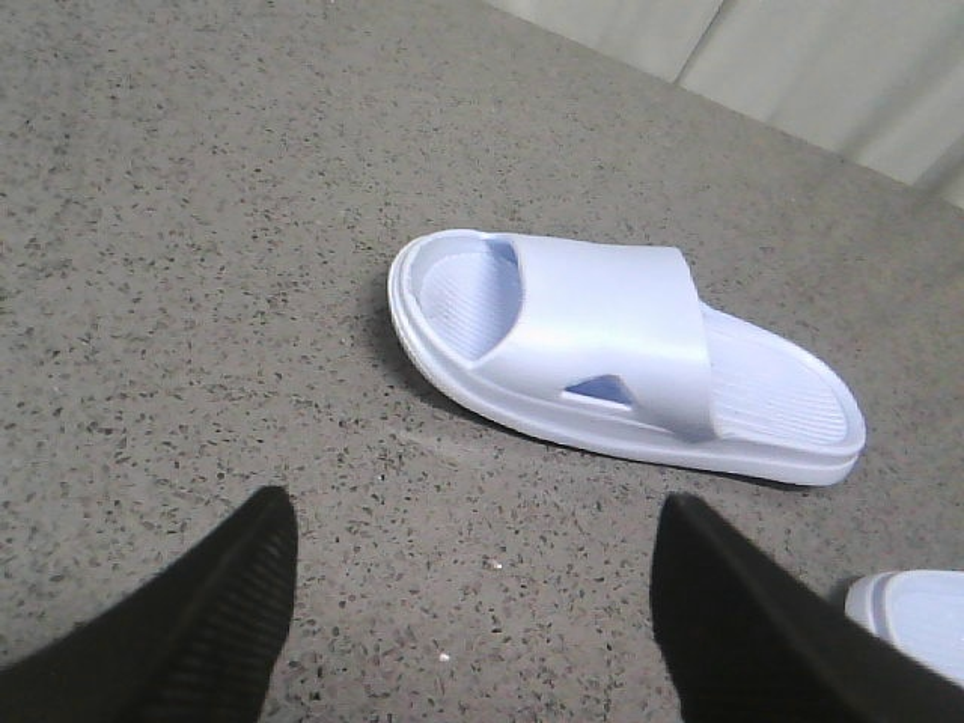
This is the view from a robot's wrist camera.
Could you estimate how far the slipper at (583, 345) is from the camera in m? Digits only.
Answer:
0.280
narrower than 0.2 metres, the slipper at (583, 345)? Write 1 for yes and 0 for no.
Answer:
1
